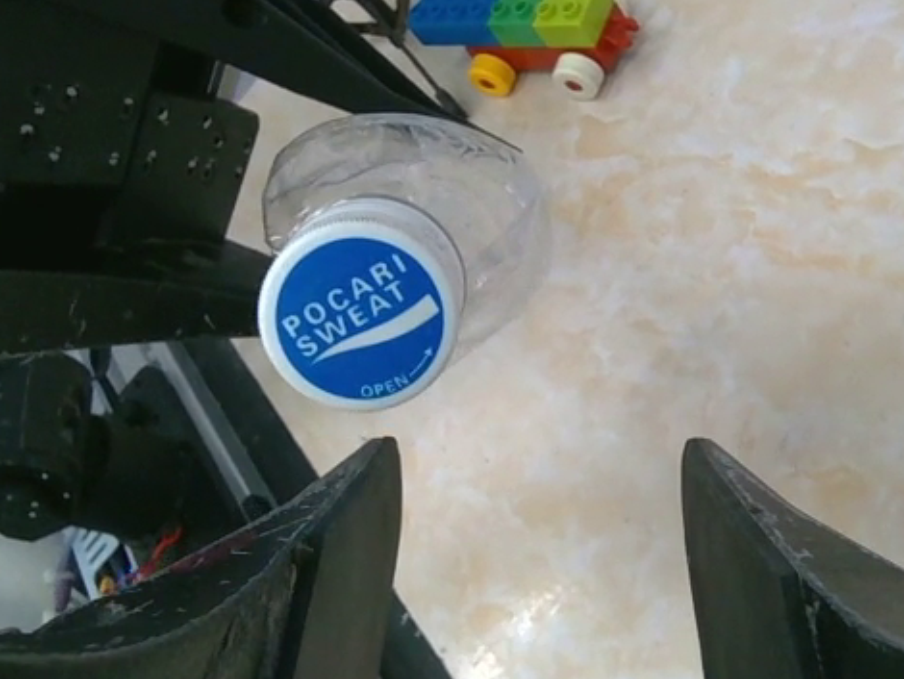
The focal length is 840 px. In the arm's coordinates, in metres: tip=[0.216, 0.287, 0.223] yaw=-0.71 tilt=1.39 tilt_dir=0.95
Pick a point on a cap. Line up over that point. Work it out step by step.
Cap: at (362, 283)
Spot straight below the gripper: (805, 625)
Error right in the image: about -0.005 m
Error up in the image: about 0.012 m
Image right, in the arm's axes = (cos(yaw), sin(yaw)) = (cos(-0.71), sin(-0.71)) = (0.758, -0.652)
Image up, in the arm's axes = (-sin(yaw), cos(yaw)) = (0.652, 0.758)
Move = error right * image right + error up * image up = -0.005 * (0.758, -0.652) + 0.012 * (0.652, 0.758) = (0.004, 0.012) m
New position = tip + move = (0.216, 0.287) + (0.004, 0.012) = (0.220, 0.299) m
Distance to move = sqrt(0.004^2 + 0.012^2) = 0.013 m
Already lined up (within 0.02 m)? 0.013 < 0.02, so yes
